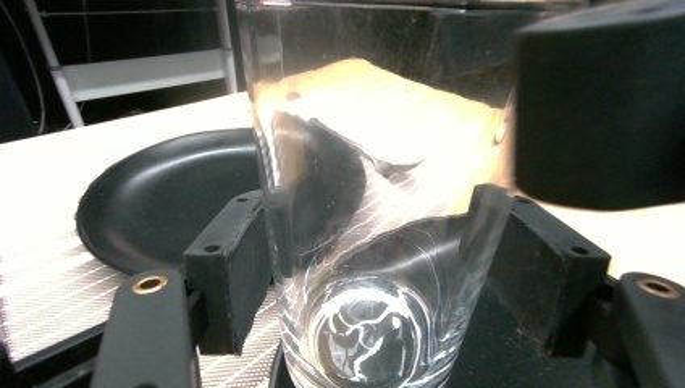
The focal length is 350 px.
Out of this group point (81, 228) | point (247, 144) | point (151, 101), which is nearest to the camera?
point (81, 228)

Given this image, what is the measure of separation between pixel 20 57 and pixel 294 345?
1.935 metres

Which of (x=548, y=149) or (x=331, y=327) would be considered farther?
(x=331, y=327)

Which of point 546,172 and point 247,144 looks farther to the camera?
point 247,144

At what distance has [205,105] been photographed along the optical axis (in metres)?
0.485

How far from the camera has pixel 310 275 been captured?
0.251ft

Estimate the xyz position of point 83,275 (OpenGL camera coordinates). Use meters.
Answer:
(-0.173, -0.053, -0.231)

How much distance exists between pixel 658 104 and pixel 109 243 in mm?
271

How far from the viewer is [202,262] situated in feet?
0.224

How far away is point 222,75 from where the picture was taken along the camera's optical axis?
185.7cm

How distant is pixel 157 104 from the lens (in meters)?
1.961

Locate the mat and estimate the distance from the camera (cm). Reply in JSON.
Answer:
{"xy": [162, 201], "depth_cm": 28.5}

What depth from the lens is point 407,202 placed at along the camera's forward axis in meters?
0.065

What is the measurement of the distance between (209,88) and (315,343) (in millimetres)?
2264

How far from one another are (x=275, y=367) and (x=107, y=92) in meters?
1.801

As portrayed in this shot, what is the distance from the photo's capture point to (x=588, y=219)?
311 mm

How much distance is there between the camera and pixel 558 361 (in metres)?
0.178

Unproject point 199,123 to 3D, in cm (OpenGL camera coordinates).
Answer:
(-18.0, 9.0, -43.7)

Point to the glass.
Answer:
[380, 243]
